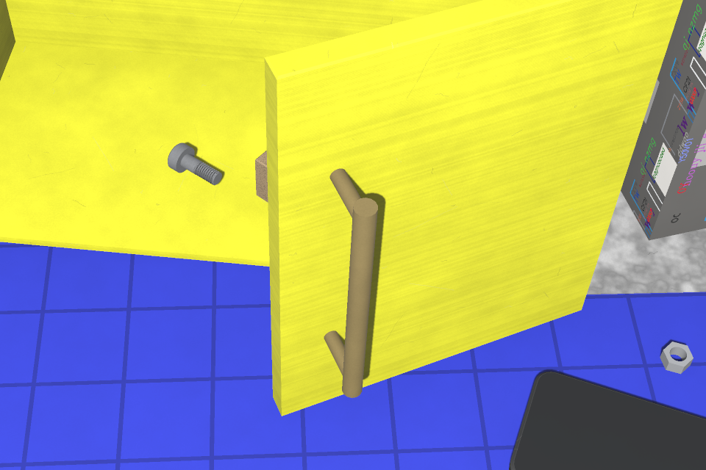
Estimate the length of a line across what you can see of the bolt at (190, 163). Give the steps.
Actual size ≈ 3.8 cm
Endpoints: (171, 152), (220, 180)
Size in pixels = sqrt((220 - 171)^2 + (180 - 152)^2) = 56 px
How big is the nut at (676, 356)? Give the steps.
Actual size ≈ 2.0 cm
Endpoints: (665, 368), (687, 346)
Size in pixels = sqrt((687 - 665)^2 + (368 - 346)^2) = 31 px
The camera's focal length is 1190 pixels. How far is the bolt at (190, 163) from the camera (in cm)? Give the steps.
Depth = focal length * actual size / size in pixels = 1190 * 3.8 / 56 = 80.8 cm
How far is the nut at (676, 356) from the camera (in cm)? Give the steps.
Depth = focal length * actual size / size in pixels = 1190 * 2.0 / 31 = 76.8 cm
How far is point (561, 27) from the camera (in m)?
0.53
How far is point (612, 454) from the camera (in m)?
0.67
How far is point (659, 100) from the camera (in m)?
0.73
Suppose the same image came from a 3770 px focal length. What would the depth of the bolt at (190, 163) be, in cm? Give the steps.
Depth = focal length * actual size / size in pixels = 3770 * 3.8 / 56 = 255.8 cm
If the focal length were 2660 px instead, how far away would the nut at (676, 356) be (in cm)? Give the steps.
Depth = focal length * actual size / size in pixels = 2660 * 2.0 / 31 = 171.6 cm
